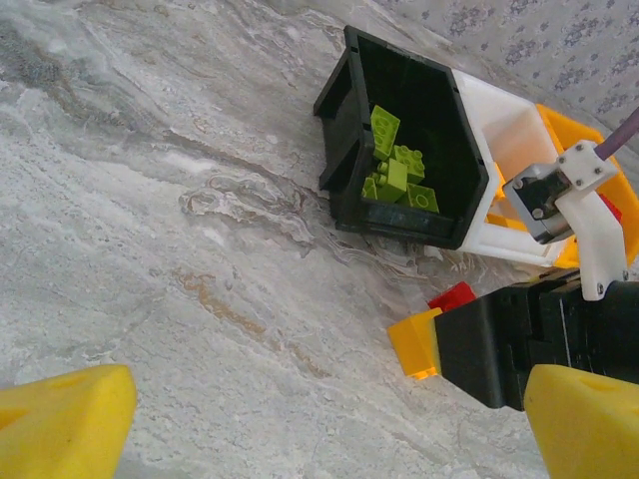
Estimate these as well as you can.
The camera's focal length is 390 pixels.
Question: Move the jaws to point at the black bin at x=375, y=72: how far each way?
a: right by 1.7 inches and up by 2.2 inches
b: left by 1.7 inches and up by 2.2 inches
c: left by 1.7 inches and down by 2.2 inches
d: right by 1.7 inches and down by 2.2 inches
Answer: a

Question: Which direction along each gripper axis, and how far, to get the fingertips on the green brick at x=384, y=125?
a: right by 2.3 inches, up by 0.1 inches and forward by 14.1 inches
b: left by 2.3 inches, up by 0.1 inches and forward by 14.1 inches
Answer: a

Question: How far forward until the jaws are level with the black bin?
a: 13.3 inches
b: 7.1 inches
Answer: a

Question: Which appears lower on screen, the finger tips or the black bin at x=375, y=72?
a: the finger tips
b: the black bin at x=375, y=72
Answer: a

